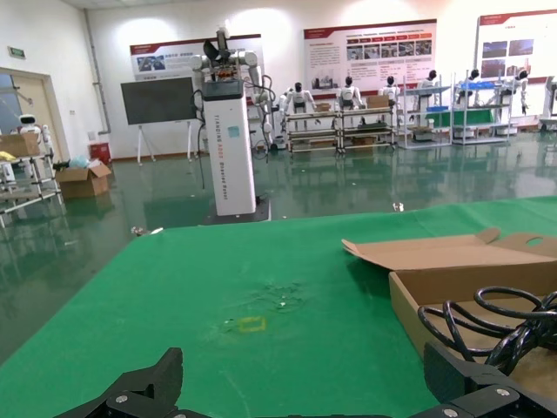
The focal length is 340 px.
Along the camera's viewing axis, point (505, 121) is 5.75 m out.
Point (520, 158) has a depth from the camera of 4.56 m.
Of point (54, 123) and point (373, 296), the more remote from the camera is point (54, 123).
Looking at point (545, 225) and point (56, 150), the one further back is point (56, 150).
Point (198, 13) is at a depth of 6.21 m.
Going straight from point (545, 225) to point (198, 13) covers 6.83 m.
